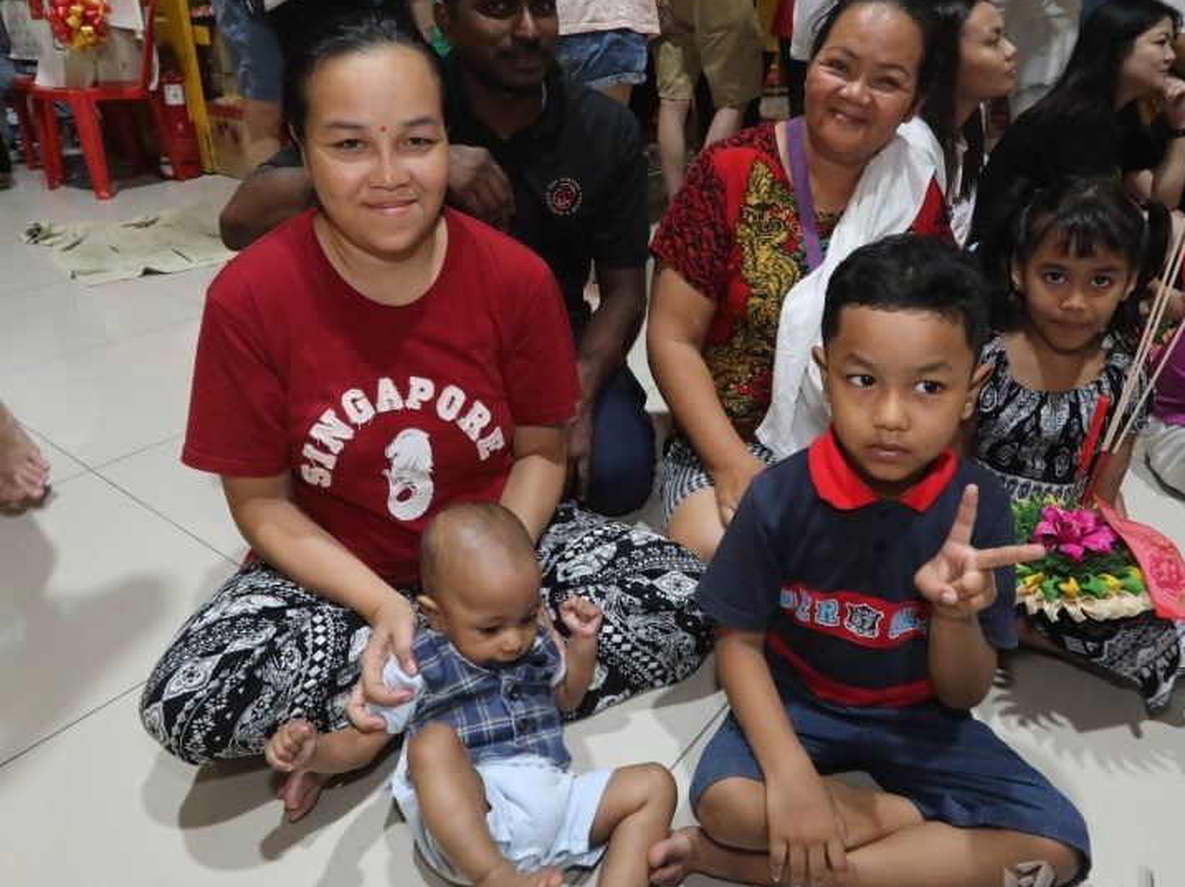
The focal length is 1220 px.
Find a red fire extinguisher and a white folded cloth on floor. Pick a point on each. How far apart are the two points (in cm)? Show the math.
Red fire extinguisher: pixel (176, 128), depth: about 450.3 cm
White folded cloth on floor: pixel (133, 246), depth: about 367.8 cm
Difference in the image plane: about 59.2 cm
Depth difference = 450.3 - 367.8 = 82.5 cm
Distance = sqrt(difference in the image plane^2 + depth difference^2) = sqrt(59.2^2 + 82.5^2) = 101.5 cm
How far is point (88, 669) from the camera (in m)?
2.128
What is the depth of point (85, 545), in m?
2.379
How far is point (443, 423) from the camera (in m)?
1.988
